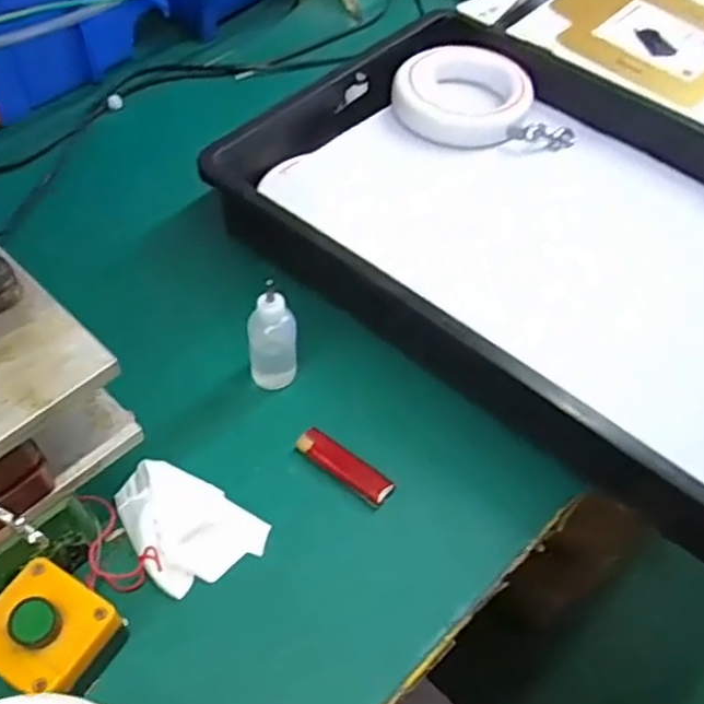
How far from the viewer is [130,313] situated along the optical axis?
0.677 m

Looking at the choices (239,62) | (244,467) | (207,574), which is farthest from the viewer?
(239,62)

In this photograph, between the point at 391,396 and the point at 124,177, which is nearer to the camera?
the point at 391,396

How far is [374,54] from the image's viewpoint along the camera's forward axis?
75.3 cm

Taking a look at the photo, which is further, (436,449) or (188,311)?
(188,311)

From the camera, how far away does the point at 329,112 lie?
74.4 cm

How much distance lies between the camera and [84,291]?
2.205 feet

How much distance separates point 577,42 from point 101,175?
571mm

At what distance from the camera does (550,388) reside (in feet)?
1.634

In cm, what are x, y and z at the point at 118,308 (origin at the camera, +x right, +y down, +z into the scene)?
(-22.6, -3.8, 67.6)

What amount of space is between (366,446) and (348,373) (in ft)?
0.221

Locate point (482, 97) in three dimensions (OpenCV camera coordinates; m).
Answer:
(0.124, -0.243, 0.757)

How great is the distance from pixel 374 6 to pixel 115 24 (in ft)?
1.116

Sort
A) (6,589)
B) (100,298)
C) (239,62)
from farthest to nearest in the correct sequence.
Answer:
(239,62), (100,298), (6,589)

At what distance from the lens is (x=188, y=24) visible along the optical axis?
0.859m

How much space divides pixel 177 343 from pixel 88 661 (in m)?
0.344

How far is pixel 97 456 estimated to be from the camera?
16.97 inches

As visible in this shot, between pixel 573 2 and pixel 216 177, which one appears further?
pixel 573 2

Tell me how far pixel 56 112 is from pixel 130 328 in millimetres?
278

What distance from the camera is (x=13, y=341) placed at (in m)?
0.392

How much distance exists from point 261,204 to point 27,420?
0.316m

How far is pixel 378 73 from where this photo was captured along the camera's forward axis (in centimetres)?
75.2

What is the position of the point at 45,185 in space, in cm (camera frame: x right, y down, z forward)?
(-30.6, -16.0, 70.7)
